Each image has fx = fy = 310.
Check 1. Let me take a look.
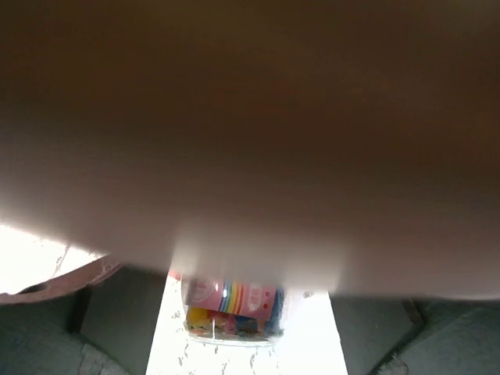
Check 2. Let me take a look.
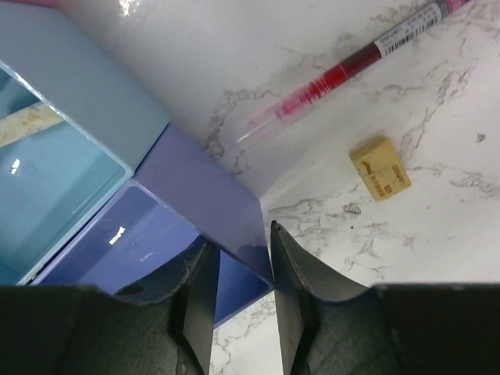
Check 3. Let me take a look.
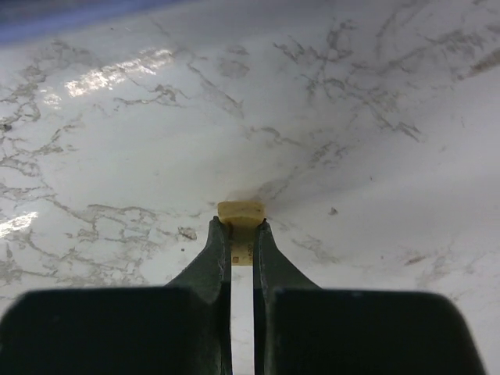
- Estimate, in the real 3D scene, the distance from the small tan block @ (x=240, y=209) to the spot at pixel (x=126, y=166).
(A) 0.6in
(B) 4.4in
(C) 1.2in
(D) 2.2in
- D
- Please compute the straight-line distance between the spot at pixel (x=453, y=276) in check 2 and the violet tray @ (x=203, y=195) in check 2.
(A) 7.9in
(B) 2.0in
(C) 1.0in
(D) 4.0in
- A
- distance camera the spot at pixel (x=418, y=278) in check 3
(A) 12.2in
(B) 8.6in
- B
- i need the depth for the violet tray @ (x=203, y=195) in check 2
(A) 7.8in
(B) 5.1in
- B
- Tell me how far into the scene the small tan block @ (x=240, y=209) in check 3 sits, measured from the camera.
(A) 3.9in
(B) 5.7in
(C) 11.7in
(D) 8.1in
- B
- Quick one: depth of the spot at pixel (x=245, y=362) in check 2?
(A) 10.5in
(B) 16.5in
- A
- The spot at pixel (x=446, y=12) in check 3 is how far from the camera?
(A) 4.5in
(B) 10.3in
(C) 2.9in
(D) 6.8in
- A
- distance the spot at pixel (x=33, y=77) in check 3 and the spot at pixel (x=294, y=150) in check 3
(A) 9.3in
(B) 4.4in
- B
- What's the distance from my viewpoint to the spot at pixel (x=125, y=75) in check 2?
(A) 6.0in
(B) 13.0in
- A
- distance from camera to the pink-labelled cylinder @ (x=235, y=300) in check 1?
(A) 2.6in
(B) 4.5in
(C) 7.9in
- B
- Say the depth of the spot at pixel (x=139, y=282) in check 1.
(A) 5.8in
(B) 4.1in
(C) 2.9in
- B
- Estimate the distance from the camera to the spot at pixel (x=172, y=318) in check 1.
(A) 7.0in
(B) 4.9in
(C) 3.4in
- A
